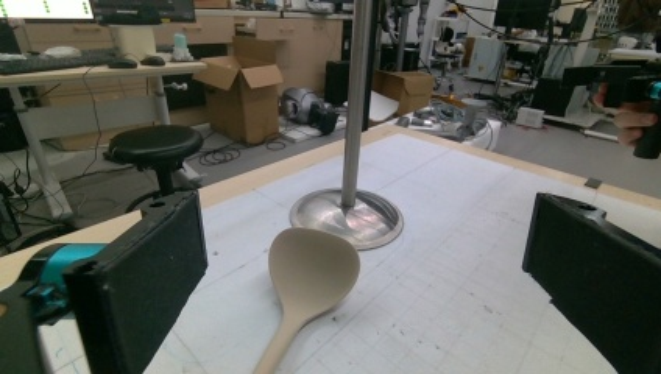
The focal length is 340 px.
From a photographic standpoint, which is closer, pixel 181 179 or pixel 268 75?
pixel 181 179

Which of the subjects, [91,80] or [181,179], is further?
[181,179]

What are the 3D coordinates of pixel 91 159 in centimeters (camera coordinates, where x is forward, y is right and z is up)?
(209.1, -149.2, 17.1)

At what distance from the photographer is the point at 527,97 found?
133.58 inches

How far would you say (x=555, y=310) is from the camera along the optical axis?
12.57 inches

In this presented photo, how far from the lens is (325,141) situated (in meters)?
2.512

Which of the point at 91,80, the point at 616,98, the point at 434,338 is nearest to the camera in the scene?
the point at 434,338

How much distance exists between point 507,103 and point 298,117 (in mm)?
2259

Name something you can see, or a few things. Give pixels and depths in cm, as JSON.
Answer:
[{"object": "beige ladle", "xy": [312, 273], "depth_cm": 31.4}, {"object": "steel stand", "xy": [354, 100], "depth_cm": 37.9}]

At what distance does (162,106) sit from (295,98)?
107.8cm

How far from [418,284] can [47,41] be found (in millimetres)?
2451

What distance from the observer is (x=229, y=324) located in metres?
0.290

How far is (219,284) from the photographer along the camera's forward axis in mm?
331

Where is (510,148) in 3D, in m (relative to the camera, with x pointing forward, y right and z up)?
(2.558, 1.364, 0.292)

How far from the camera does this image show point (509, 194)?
0.533 meters

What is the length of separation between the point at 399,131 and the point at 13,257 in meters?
0.697

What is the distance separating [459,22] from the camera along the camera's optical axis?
401.4cm

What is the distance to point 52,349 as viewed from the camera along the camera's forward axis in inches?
10.26
